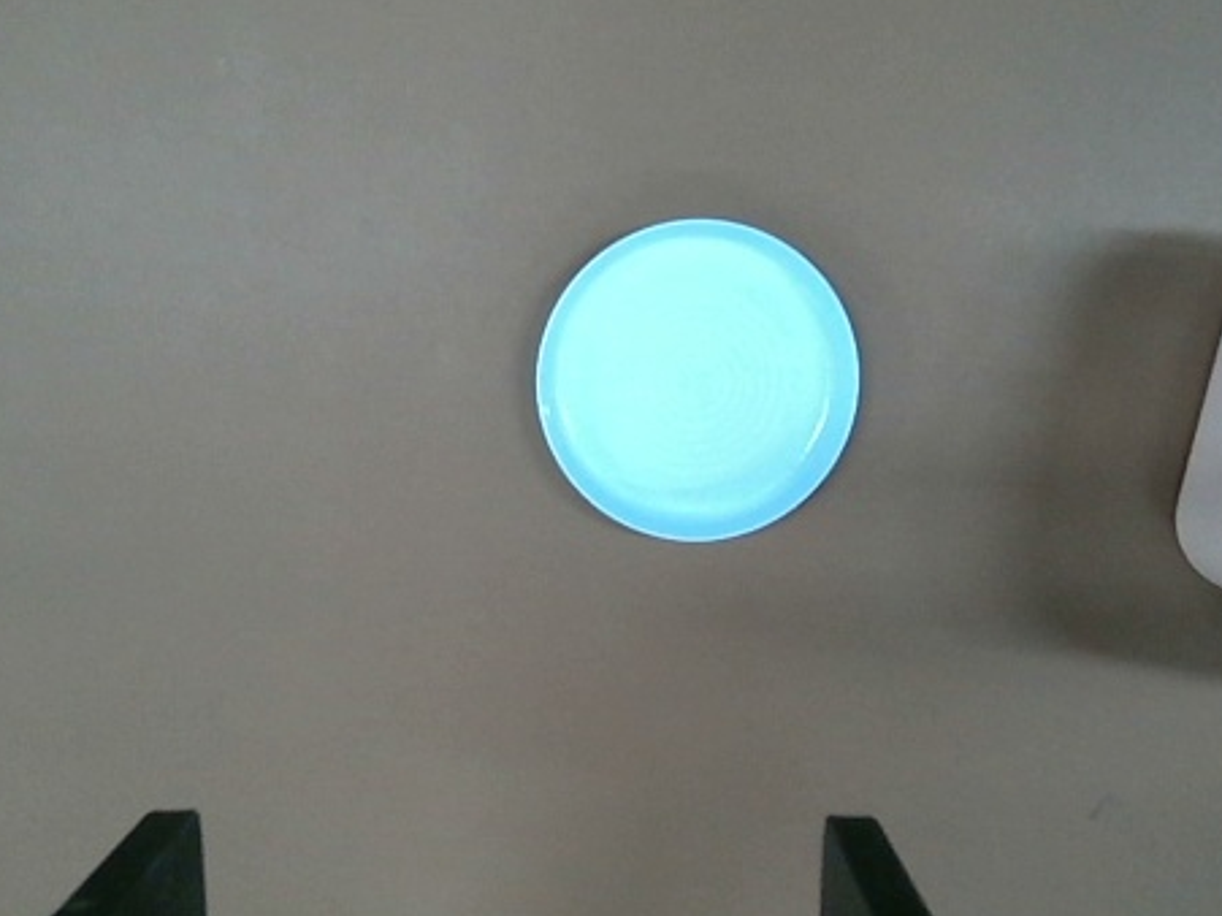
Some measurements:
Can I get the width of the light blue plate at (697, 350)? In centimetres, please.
Roughly 18.6 centimetres.

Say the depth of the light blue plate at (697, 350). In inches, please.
Looks like 24.2 inches.

